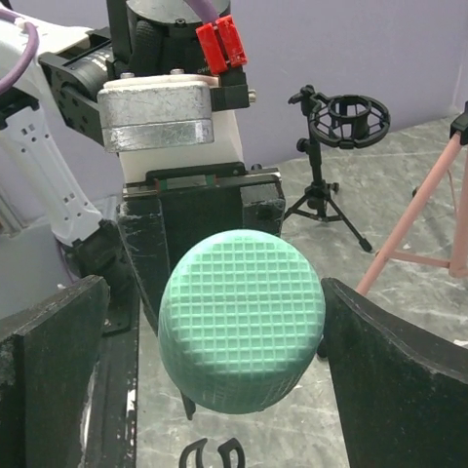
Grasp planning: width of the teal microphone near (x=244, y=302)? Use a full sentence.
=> Width-wise, the teal microphone near (x=244, y=302) comes in at 3.8 cm.
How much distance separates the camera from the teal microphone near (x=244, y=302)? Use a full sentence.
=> Looking through the camera, the teal microphone near (x=244, y=302) is about 9.8 cm away.
